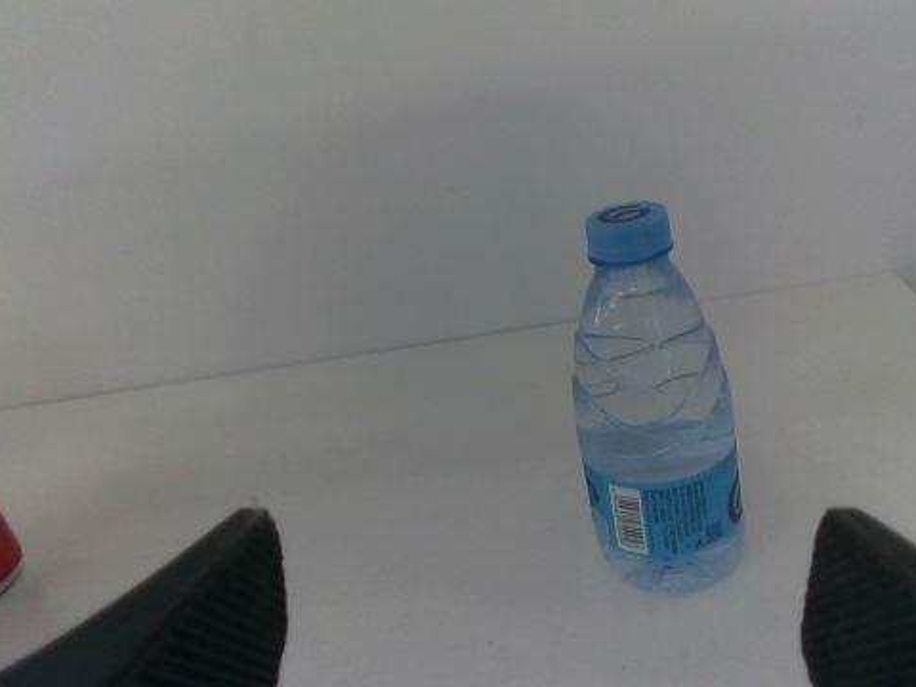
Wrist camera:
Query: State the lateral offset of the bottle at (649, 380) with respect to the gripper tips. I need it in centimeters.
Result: Right by 5.0 centimeters
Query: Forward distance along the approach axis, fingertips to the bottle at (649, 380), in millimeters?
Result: 204 millimeters
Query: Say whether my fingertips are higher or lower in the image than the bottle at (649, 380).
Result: Lower
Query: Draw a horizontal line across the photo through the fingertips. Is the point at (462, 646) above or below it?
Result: Below
